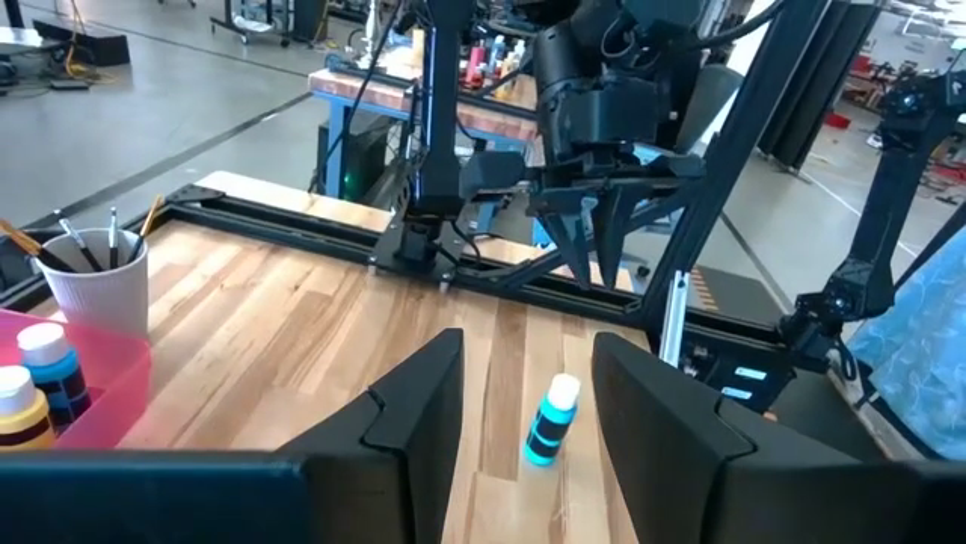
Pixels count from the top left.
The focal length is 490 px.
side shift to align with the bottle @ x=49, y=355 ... 345 millimetres left
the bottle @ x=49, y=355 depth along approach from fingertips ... 229 millimetres
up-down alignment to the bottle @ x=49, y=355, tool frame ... 128 millimetres down
